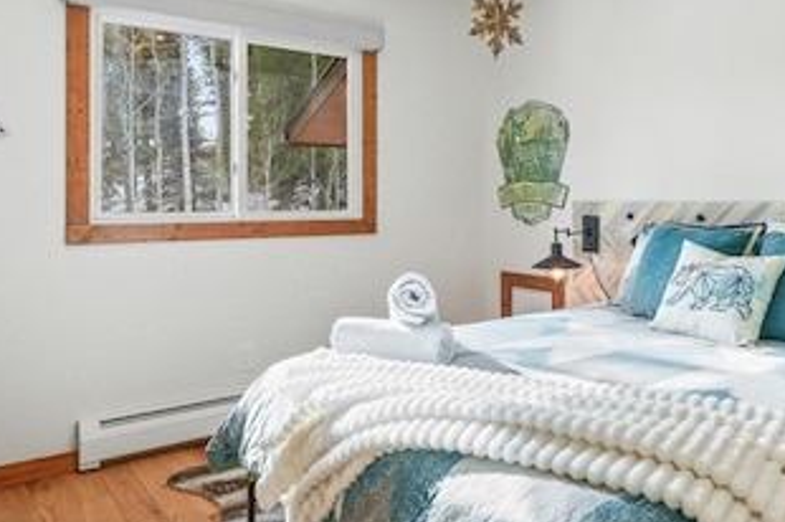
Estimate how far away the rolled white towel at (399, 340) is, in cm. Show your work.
Edge pixels: (328, 337), (455, 344)
Physical span: about 37.0 cm
Span in the image = sqrt((455 - 328)^2 + (344 - 337)^2) = 127 px
Focal length: about 670 px
Depth = focal length * physical span / span in the image = 670 * 37.0 / 127 = 195.2 cm
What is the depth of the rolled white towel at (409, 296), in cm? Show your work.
Edge pixels: (412, 272), (412, 327)
Physical span: about 16.4 cm
Span in the image = 327 - 272 = 55 px
Depth = focal length * physical span / span in the image = 670 * 16.4 / 55 = 199.8 cm
